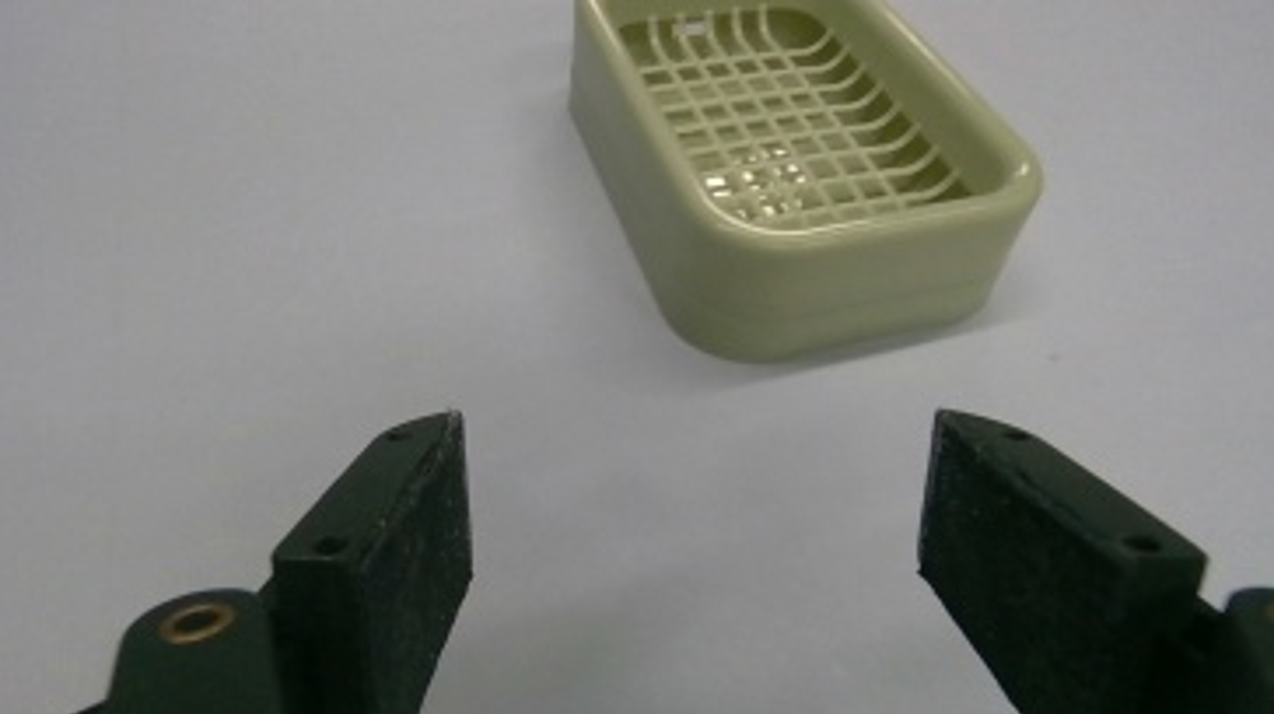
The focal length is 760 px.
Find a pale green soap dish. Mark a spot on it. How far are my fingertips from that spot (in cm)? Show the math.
Where the fingertips would meet: at (684, 470), depth ≈ 11.4 cm
Pale green soap dish: at (824, 183), depth ≈ 18.5 cm
Ahead = object depth − fingertip depth = 18.5 − 11.4 = 7.1 cm
Right of the fingertips ≈ 4.0 cm
Down from the fingertips ≈ -6.5 cm
Straight-line distance = √(ahead² + right² + down²) = √(7.1² + 4.0² + (-6.5)²) = 10.4 cm
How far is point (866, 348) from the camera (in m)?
0.176
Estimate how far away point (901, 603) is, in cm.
14.0
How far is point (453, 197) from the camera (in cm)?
20.1
